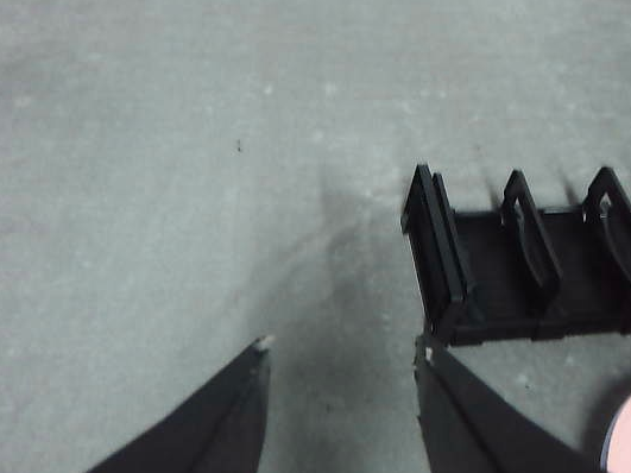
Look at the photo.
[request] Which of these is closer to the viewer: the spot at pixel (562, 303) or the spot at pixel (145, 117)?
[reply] spot at pixel (562, 303)
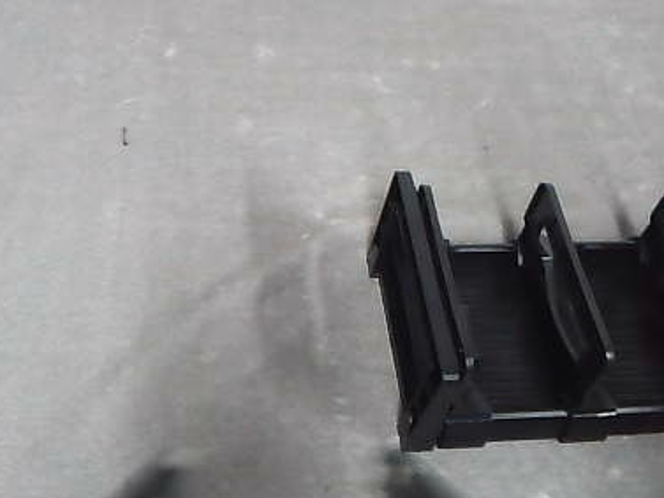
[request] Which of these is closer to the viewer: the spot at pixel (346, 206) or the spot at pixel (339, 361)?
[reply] spot at pixel (339, 361)
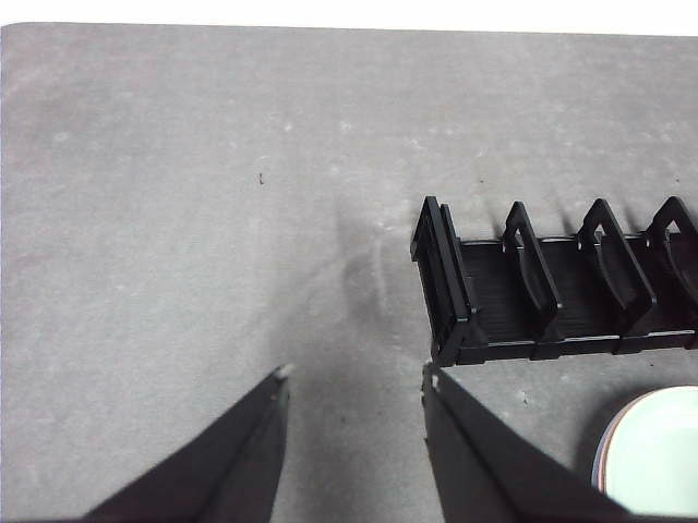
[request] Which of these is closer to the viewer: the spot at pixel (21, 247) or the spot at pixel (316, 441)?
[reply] spot at pixel (316, 441)
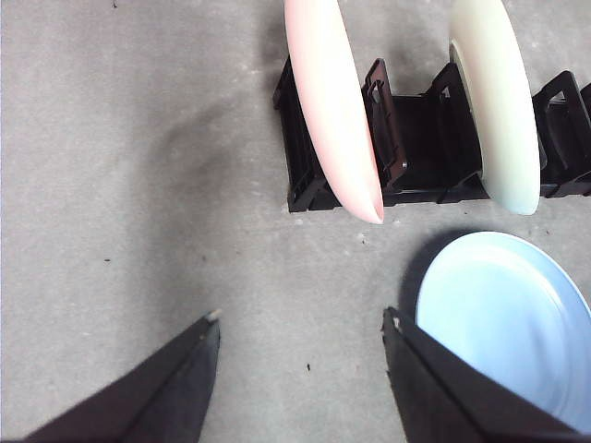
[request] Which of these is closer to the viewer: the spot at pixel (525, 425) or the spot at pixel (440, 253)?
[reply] spot at pixel (525, 425)
